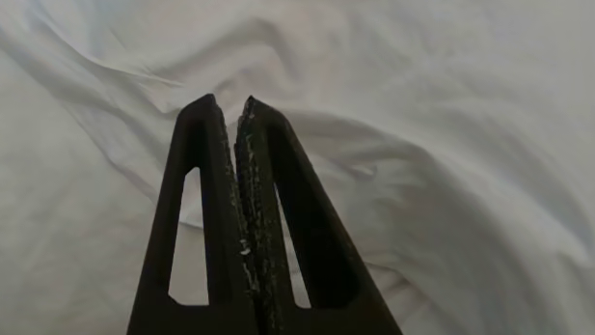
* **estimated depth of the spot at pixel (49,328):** 42.0 cm
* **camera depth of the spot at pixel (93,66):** 35.9 cm
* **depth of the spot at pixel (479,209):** 34.5 cm
